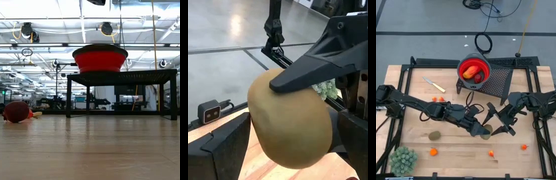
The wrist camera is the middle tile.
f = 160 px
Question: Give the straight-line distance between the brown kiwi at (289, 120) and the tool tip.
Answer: 2.0 cm

